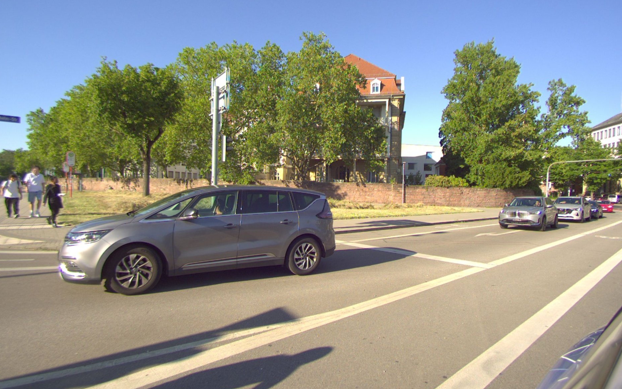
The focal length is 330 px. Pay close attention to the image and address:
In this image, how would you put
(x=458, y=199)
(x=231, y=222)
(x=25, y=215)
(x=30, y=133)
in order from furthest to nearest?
(x=30, y=133) → (x=458, y=199) → (x=25, y=215) → (x=231, y=222)

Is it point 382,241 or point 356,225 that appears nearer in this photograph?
point 382,241

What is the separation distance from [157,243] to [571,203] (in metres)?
25.3

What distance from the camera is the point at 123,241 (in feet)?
15.5

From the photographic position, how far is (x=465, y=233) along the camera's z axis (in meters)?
13.0

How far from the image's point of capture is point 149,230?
193 inches

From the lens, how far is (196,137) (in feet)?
142

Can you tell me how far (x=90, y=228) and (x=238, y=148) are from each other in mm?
38210

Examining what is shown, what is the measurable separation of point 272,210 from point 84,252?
290 cm

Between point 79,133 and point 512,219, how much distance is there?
54.9 metres

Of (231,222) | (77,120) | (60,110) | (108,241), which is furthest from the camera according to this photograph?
(60,110)

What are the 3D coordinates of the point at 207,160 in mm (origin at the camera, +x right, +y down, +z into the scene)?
(-13540, -4303, 43090)

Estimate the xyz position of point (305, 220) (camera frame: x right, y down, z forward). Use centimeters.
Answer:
(-10, 47, 625)

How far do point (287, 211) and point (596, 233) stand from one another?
14671 mm

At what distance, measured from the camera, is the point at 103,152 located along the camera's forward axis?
4909cm

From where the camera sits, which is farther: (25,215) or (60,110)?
(60,110)

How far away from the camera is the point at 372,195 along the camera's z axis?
124ft

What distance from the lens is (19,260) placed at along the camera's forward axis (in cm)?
686

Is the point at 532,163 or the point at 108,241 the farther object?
the point at 532,163

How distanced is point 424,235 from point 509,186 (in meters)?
34.2

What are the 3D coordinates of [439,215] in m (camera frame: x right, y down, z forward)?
(8.16, 1.31, 21.13)

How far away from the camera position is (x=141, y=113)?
23.2 metres

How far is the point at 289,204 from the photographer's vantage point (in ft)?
20.1
